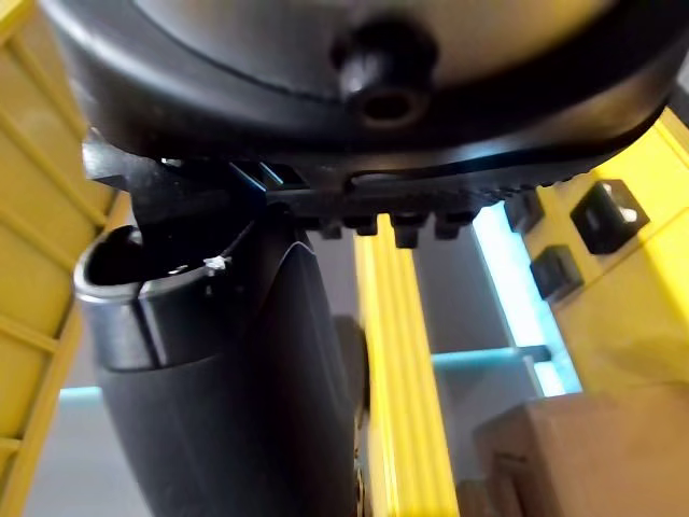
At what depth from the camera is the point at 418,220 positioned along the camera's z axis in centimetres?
8.3

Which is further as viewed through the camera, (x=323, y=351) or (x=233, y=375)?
(x=323, y=351)

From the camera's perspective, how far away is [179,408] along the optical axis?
0.060 metres

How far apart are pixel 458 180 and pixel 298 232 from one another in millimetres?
40

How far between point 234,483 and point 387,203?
0.215ft

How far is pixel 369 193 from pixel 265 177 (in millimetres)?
24

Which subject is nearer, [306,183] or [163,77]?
[163,77]

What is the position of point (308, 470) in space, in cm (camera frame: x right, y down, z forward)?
(-1.0, 4.9, 7.7)

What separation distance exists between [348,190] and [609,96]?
0.044 metres

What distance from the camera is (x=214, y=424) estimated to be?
6.1 cm

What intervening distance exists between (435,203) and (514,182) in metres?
0.016

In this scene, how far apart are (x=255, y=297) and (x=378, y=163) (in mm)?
35

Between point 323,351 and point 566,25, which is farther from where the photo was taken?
point 323,351

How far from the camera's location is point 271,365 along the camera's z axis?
0.222 feet

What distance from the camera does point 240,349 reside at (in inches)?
2.42

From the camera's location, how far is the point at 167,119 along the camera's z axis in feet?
0.172

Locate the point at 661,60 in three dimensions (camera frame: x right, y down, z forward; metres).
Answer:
(0.043, -0.028, 0.045)

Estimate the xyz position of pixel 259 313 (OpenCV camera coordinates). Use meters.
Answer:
(-0.018, 0.010, 0.065)

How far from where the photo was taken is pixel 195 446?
0.205 ft

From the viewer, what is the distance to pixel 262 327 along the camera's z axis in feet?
0.217

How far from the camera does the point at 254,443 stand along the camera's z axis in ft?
0.211
